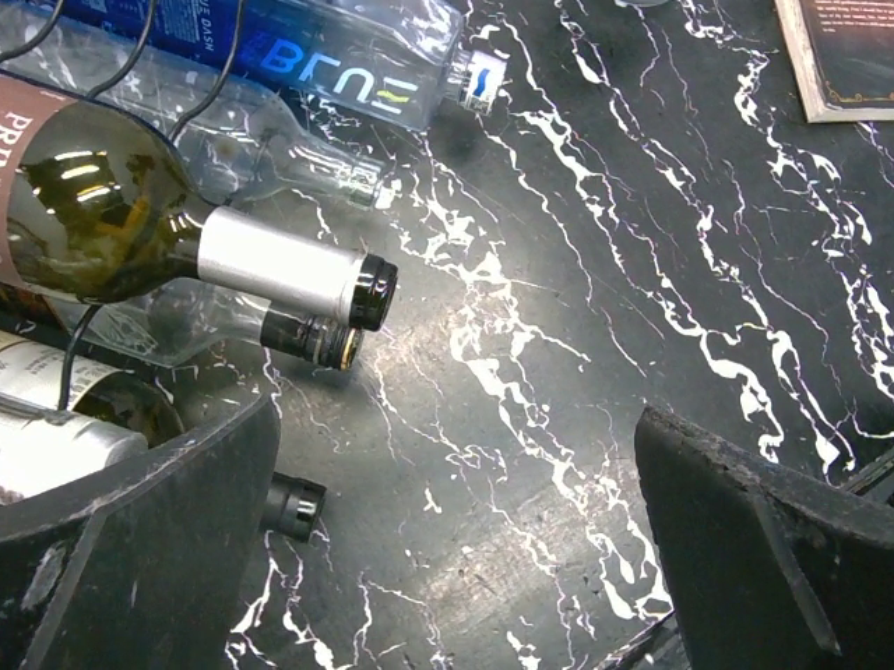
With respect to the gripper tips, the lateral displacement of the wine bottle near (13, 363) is 18 cm left.
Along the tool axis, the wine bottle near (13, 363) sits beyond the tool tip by 7 cm.
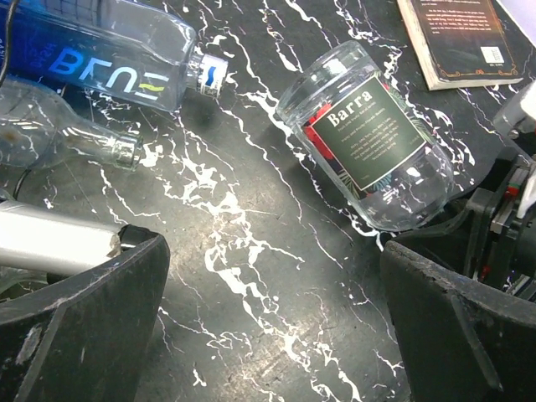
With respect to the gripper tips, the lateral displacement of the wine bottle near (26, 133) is 18 cm left.
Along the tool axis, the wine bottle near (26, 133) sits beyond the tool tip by 12 cm.
